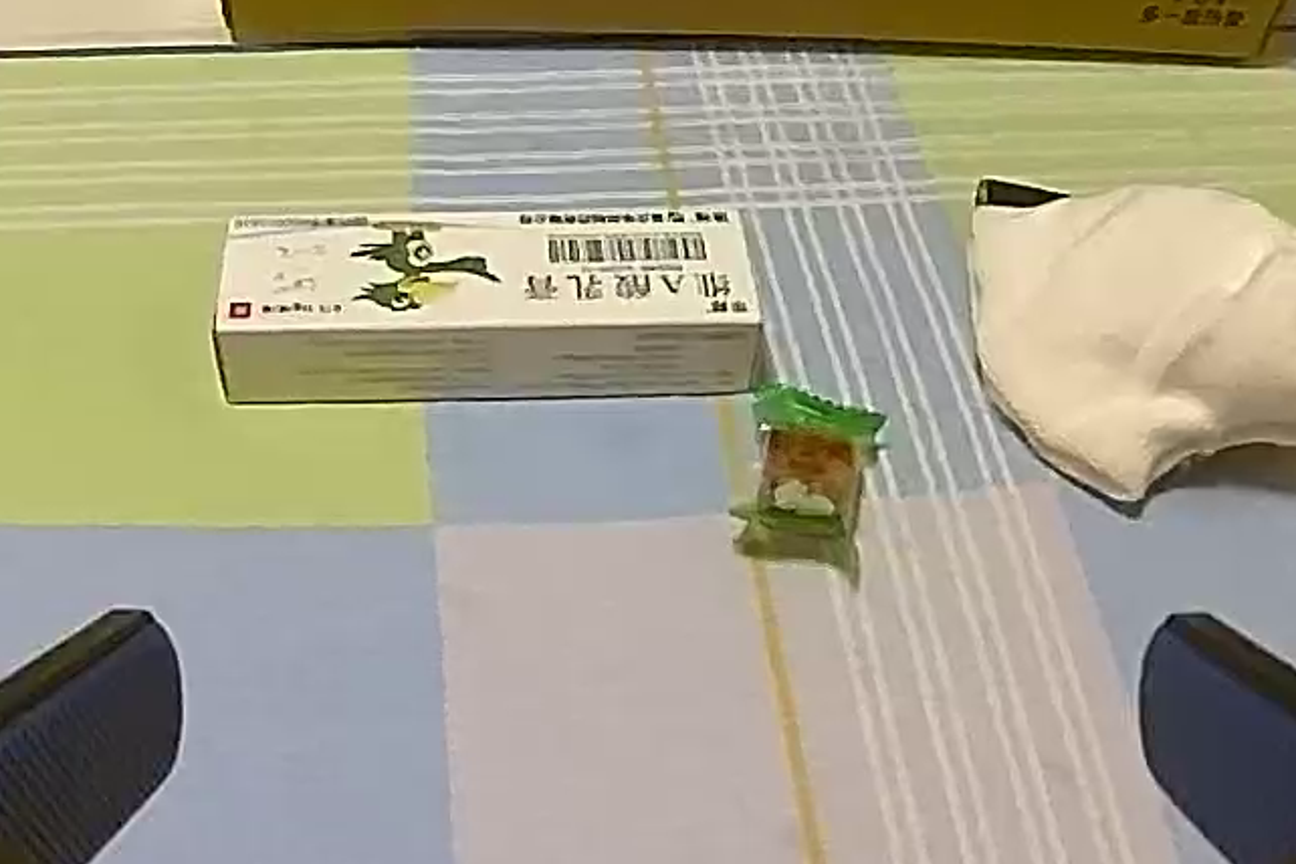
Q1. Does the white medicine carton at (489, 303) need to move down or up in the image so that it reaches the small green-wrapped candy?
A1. Down

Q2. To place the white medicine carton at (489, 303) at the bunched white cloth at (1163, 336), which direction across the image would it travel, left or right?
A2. Right

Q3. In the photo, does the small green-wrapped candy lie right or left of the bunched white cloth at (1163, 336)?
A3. Left

